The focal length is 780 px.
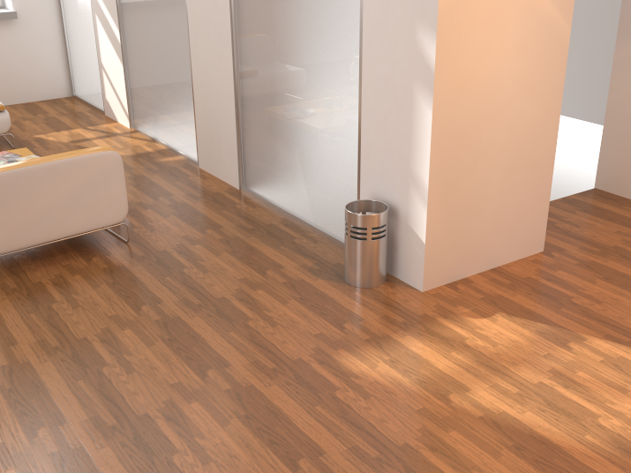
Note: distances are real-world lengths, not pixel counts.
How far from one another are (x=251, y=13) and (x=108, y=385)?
2878 mm

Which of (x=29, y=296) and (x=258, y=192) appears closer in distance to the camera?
(x=29, y=296)

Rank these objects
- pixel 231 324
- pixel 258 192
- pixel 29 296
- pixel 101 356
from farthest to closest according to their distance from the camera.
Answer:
1. pixel 258 192
2. pixel 29 296
3. pixel 231 324
4. pixel 101 356

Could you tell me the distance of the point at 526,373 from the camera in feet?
12.0

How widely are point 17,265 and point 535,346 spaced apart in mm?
3113

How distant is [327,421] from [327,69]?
231cm

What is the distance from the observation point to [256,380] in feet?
11.9

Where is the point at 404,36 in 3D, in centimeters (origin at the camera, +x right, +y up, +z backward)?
(46, 103, -409)

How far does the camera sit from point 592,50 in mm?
7686

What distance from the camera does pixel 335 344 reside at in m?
3.91

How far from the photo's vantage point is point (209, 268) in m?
4.76

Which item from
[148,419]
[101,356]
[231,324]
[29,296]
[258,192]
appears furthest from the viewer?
[258,192]

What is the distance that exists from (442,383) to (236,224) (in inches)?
90.0

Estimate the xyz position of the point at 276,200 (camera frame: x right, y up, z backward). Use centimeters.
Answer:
(-28, 26, -567)

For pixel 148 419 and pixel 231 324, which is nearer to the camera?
pixel 148 419

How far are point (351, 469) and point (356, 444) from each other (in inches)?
6.3

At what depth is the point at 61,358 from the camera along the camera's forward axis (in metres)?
3.81

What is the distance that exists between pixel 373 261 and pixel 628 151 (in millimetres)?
2457

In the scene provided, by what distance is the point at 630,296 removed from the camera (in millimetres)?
4376

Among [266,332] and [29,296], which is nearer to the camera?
[266,332]

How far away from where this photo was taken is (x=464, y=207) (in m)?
4.41

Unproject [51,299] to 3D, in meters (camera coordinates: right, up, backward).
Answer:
(-1.49, -0.36, -4.40)

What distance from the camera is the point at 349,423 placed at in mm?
3309
